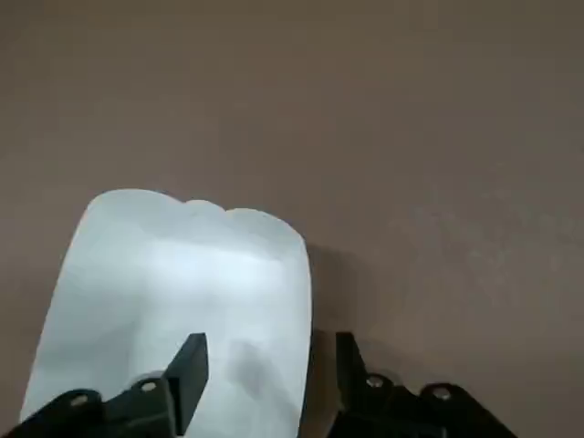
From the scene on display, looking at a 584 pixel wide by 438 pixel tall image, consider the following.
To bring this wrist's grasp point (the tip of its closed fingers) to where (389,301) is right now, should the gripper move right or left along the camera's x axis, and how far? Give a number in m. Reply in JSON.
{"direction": "right", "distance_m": 0.056}

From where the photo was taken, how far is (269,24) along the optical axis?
0.21 m

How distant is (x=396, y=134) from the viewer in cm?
18.7

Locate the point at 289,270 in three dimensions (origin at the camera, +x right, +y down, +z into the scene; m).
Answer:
(-0.002, 0.022, 0.158)

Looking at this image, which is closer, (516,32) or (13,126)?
(516,32)

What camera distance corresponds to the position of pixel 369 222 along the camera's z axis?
7.12 inches

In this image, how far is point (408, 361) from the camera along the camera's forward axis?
168 millimetres

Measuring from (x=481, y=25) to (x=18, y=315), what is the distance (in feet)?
0.99

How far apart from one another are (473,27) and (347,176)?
10.8cm

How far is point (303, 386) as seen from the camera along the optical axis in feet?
0.49

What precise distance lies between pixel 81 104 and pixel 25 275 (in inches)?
4.13

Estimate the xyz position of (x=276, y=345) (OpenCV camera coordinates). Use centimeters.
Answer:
(-0.8, 5.8, 16.3)

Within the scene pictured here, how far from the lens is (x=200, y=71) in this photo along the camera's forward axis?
206mm

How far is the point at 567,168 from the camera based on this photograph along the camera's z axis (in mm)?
174

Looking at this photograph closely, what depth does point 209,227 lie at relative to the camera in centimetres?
16.2

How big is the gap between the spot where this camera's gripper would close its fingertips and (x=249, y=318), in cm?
2.1

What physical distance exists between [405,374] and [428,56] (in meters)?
0.17

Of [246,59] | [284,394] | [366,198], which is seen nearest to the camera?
[284,394]

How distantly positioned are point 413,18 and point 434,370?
0.612 ft

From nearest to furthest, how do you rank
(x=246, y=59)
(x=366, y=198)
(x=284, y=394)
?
(x=284, y=394) < (x=366, y=198) < (x=246, y=59)

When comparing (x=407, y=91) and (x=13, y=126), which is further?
(x=13, y=126)

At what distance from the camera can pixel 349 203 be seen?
0.602 ft

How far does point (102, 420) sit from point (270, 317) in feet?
0.26

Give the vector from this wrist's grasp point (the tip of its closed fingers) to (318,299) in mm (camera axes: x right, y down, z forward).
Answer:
(21, -15, 23)

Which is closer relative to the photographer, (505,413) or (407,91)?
(505,413)

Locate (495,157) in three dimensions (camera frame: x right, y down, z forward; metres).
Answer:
(0.103, -0.032, 0.179)

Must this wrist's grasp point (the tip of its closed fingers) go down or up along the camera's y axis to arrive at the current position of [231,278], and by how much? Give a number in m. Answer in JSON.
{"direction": "up", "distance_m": 0.026}
